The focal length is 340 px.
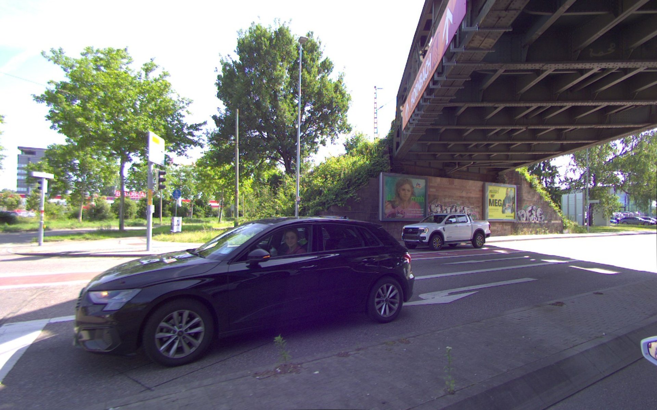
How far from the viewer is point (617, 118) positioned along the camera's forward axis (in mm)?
13640

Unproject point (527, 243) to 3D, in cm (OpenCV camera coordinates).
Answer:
(1079, 190, 1849)

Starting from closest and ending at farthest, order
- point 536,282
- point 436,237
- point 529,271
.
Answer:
1. point 536,282
2. point 529,271
3. point 436,237

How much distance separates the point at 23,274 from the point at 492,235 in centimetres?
2454

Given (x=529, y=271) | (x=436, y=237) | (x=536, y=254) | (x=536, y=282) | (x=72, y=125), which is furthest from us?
(x=72, y=125)

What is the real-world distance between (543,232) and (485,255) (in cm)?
1934

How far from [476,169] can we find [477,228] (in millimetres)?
10801

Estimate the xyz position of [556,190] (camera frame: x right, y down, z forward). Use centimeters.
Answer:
(3125, -225, 4673)

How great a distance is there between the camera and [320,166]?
873 inches

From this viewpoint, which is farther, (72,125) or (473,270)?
(72,125)

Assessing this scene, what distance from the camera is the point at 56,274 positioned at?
8.04 metres

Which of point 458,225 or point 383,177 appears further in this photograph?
point 383,177

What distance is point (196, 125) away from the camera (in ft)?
86.8

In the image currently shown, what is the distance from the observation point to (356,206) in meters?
19.6

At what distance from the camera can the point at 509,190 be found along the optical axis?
27047mm

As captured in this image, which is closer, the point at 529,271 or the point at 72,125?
the point at 529,271

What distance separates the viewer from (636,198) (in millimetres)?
55513

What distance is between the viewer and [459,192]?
24.4 meters

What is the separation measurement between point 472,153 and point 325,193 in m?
10.7

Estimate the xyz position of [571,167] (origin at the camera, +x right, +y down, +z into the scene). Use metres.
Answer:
(35.29, -5.69, 49.36)

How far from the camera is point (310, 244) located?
407 centimetres

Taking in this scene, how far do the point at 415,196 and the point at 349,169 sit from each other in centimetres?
479

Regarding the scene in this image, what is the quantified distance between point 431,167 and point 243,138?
47.6ft
